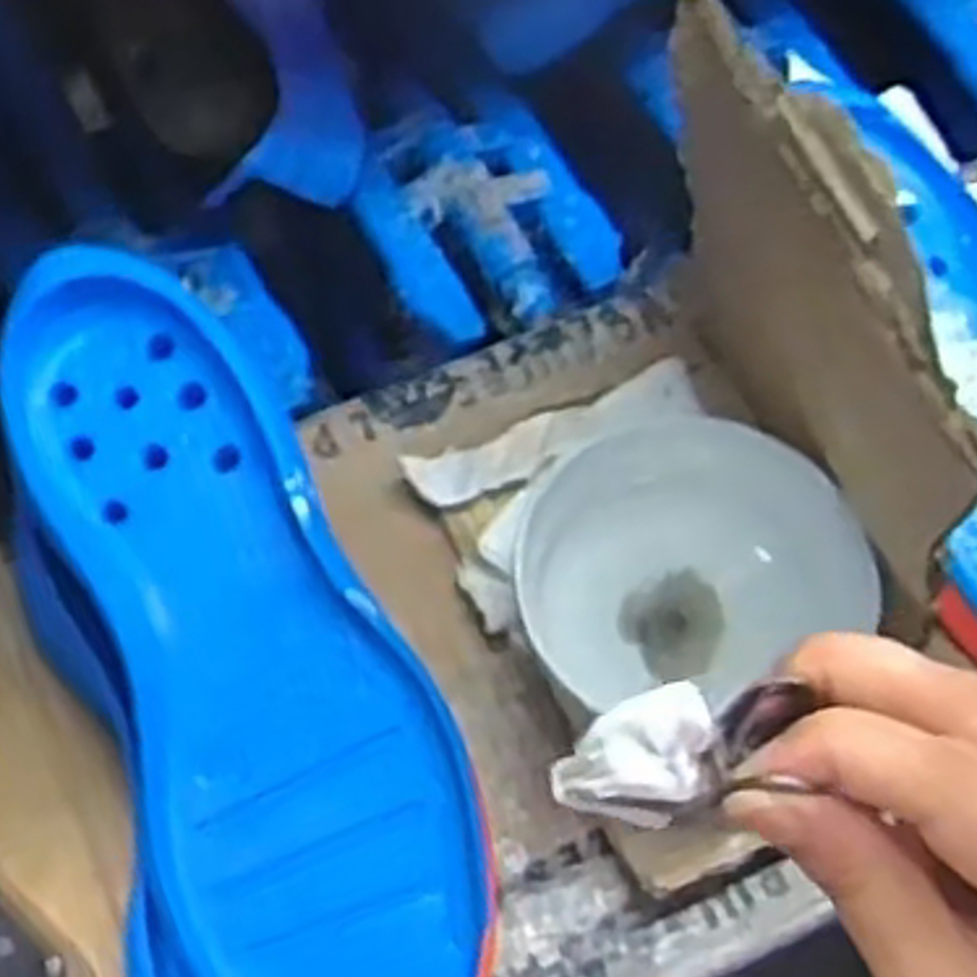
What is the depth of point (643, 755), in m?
0.318
